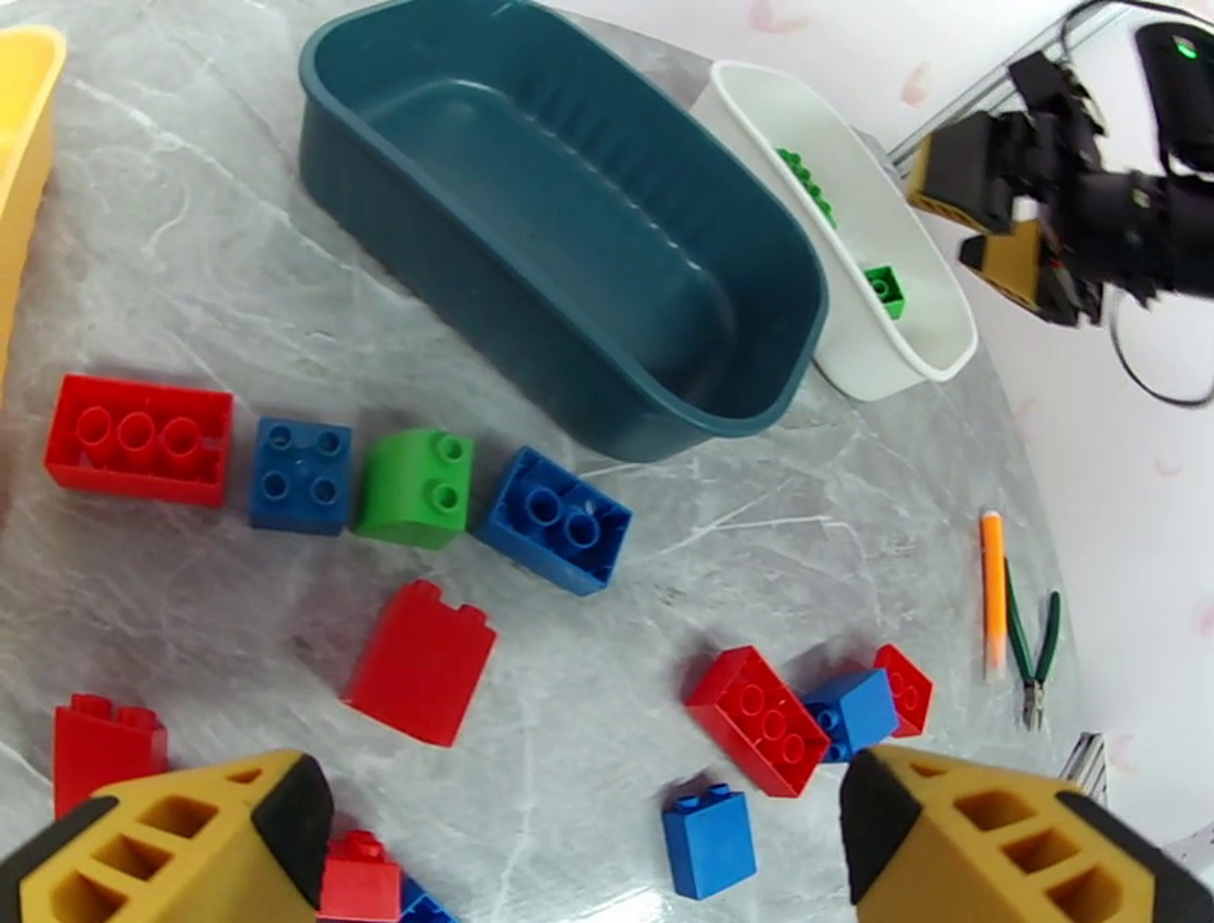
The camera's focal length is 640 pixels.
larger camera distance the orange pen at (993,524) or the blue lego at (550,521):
orange pen
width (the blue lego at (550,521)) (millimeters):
48
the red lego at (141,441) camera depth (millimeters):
162
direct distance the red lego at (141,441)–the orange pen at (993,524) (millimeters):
513
